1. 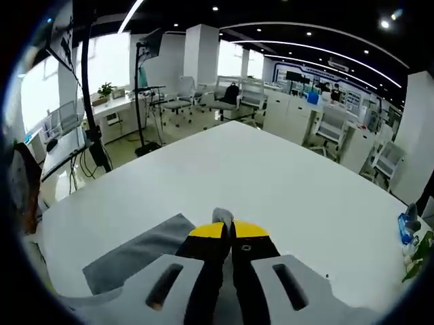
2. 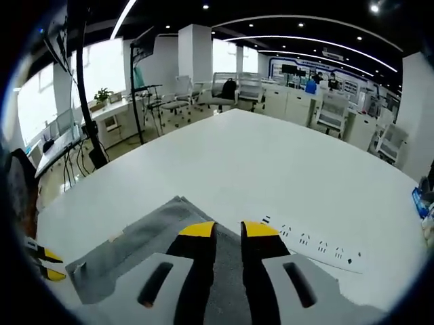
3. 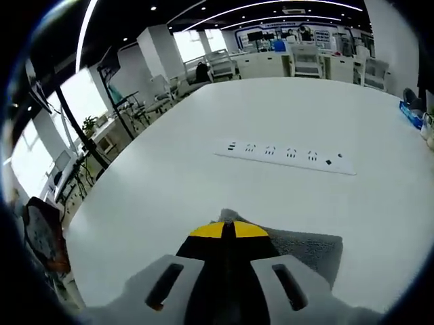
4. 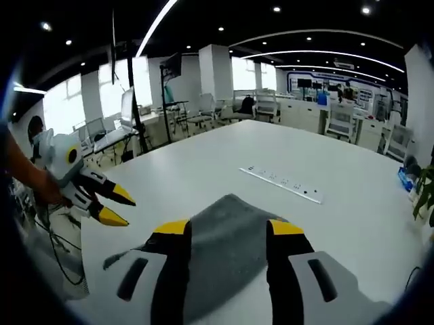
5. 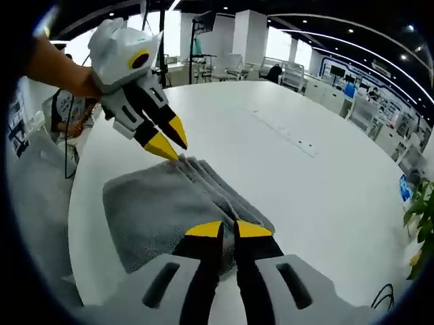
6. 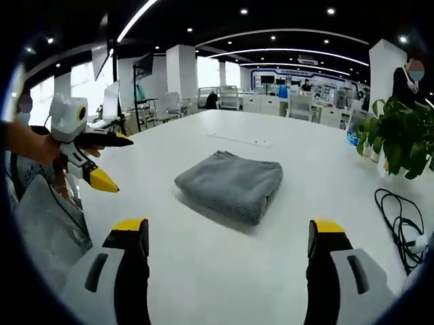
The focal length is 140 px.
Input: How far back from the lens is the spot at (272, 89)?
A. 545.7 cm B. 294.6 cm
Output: A
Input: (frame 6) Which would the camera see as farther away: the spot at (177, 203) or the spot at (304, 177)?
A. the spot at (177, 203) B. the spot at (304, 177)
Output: B
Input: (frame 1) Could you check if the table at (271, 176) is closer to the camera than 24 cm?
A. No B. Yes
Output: A
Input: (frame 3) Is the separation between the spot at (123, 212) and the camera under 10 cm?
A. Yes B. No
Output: B
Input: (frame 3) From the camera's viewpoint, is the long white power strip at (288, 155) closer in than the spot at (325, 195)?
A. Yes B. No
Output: B
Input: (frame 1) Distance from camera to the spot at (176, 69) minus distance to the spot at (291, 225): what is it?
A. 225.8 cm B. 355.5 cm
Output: B
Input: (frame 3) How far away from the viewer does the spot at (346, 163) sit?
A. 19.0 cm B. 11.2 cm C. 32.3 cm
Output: A
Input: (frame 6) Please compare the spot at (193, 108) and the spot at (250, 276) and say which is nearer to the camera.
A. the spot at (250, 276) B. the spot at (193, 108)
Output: A
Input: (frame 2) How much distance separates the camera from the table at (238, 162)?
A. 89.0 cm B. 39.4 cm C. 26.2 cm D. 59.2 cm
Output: B
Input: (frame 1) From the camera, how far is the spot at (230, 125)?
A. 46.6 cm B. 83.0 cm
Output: B
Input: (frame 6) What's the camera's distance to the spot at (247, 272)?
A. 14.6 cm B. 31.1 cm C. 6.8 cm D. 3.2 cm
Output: A
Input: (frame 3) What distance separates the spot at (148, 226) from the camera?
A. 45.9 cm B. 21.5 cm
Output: B
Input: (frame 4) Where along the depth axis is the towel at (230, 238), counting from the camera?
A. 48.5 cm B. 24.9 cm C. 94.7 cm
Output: B
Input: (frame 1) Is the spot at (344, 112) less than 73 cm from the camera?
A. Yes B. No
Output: B
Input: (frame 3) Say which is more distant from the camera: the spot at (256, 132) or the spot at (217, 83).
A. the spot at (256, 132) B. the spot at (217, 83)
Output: B
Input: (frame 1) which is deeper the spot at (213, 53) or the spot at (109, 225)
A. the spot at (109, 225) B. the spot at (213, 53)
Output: B
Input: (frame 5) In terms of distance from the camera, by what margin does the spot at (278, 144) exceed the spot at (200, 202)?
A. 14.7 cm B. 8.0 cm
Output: A
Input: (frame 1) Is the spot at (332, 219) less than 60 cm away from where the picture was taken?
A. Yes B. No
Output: A
